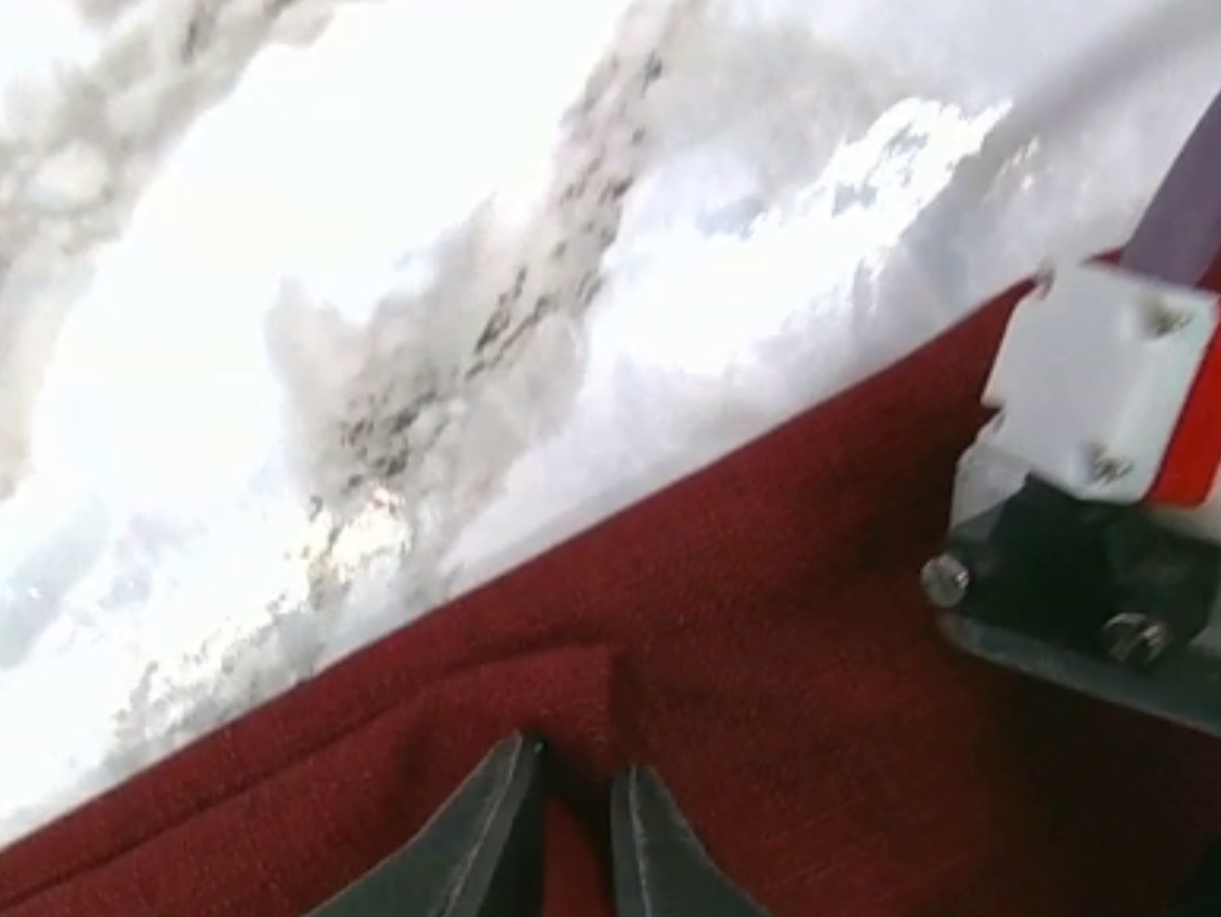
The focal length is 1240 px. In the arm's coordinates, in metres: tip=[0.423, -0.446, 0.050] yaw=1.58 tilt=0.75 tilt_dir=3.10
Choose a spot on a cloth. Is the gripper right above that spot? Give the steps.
Cloth: pixel (969, 830)
Spot straight below the gripper: (568, 771)
Offset right in the picture ≈ 0.056 m
Offset up in the picture ≈ -0.011 m
Picture right, in the arm's axes = (cos(yaw), sin(yaw)) = (cos(1.58), sin(1.58)) = (-0.009, 1.000)
Picture up, in the arm's axes = (-sin(yaw), cos(yaw)) = (-1.000, -0.009)
Move = offset right × picture right + offset up × picture up = 0.056 × (-0.009, 1.000) + (-0.011) × (-1.000, -0.009) = (0.010, 0.056) m
Goal = tip + move = (0.423, -0.446) + (0.010, 0.056) = (0.433, -0.390) m
Distance to move = √(0.010² + 0.056²) = 0.057 m
Lined up (within 0.02 m)? 0.057 ≥ 0.02, so no
